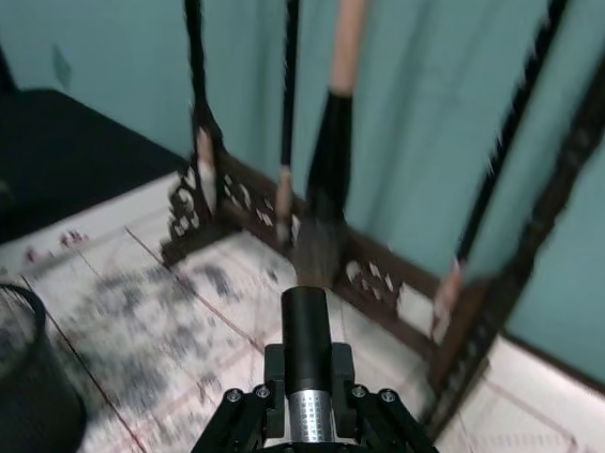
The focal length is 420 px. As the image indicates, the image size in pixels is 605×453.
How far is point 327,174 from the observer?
0.225 m

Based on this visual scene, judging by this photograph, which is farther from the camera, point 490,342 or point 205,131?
point 205,131

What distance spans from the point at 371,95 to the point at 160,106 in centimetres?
31.2

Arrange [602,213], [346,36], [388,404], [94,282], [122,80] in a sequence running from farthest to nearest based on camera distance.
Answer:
[122,80] > [94,282] > [602,213] > [346,36] > [388,404]

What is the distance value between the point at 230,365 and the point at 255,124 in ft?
0.821

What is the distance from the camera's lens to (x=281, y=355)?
6.28 inches

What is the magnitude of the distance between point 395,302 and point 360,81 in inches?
7.33

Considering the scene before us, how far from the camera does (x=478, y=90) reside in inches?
11.55

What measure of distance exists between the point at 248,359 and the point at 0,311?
16.0cm

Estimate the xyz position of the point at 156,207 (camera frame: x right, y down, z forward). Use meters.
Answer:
(-0.157, -0.021, 0.449)

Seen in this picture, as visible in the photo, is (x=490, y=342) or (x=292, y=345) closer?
(x=292, y=345)

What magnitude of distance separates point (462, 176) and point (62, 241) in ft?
1.203

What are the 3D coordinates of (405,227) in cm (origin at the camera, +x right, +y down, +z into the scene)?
(9.2, 0.1, 38.2)

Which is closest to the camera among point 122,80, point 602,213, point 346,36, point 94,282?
point 346,36

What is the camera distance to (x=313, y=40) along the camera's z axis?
35.7 cm

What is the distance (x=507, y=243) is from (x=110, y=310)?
1.040 feet

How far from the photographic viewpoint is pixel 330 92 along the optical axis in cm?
20.1

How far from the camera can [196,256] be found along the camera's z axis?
1.289 ft

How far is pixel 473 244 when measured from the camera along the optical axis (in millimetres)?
196

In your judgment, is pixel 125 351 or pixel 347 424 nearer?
pixel 347 424

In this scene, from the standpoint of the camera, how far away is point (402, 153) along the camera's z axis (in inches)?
13.84

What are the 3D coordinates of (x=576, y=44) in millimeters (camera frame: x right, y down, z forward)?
(160, -107, 250)

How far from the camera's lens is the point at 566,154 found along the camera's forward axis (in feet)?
0.519
